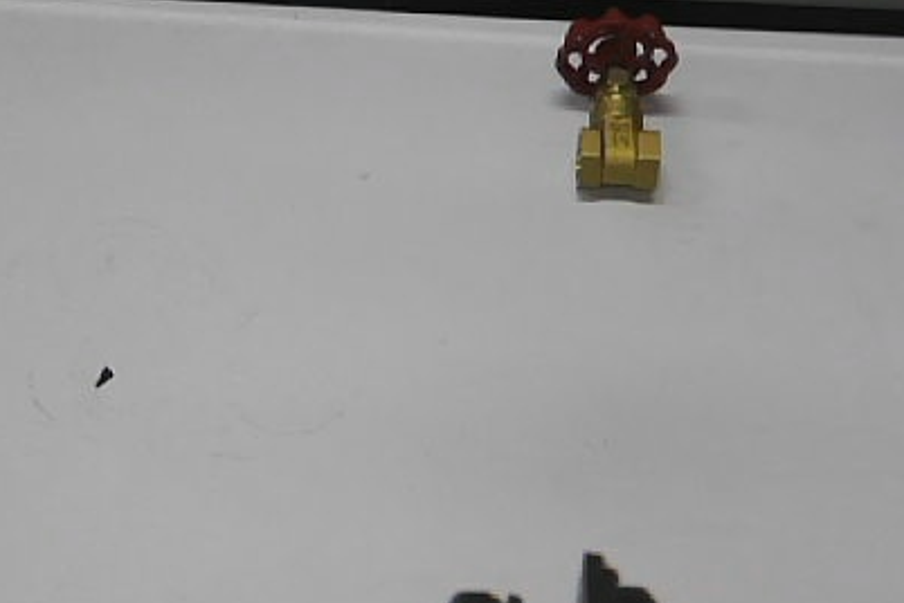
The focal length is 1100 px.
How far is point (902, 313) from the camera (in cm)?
43.8
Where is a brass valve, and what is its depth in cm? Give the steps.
Position in the image: (615, 57)
Edges: (597, 187), (623, 15)
Span in pixels = sqrt((623 - 597)**2 + (187 - 15)**2) = 174 px
Real span ~ 7.3 cm
Distance from the camera = focal length * real span / span in pixels = 1100 * 7.3 / 174 = 46.1 cm
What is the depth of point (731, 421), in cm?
40.1
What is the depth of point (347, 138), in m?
0.48
